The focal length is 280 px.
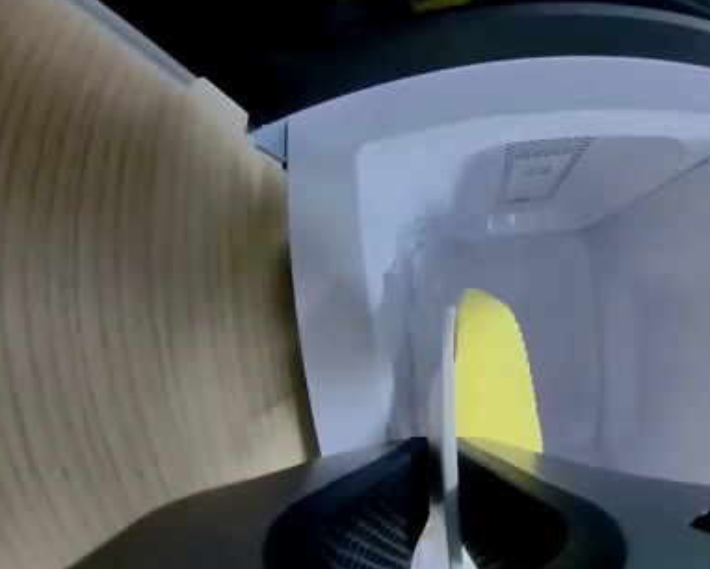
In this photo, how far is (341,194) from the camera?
0.326ft

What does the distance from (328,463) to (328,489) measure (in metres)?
0.02

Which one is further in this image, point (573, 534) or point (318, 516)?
point (318, 516)

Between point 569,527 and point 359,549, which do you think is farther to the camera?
point 359,549

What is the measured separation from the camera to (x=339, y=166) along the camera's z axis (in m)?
0.10

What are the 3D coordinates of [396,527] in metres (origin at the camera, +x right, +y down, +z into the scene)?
(0.009, 0.082, 0.075)

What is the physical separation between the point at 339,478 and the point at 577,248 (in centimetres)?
31.4

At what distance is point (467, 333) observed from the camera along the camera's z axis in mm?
112

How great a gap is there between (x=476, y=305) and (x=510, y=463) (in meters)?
0.07

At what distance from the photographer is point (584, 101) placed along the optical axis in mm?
64

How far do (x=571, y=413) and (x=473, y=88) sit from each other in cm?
34.2

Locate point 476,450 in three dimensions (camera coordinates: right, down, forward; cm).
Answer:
(3.7, 5.5, 7.6)

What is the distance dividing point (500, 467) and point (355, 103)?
12.7cm

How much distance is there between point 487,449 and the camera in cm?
7.6

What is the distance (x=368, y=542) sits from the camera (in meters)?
0.07

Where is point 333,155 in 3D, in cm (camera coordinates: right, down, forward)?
(-0.9, -4.6, 9.9)

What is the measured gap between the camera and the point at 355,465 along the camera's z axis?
0.252 feet

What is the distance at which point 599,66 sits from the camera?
5.2cm

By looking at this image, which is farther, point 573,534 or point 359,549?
point 359,549

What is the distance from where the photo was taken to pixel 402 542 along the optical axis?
77 millimetres

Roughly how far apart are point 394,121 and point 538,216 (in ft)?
0.76
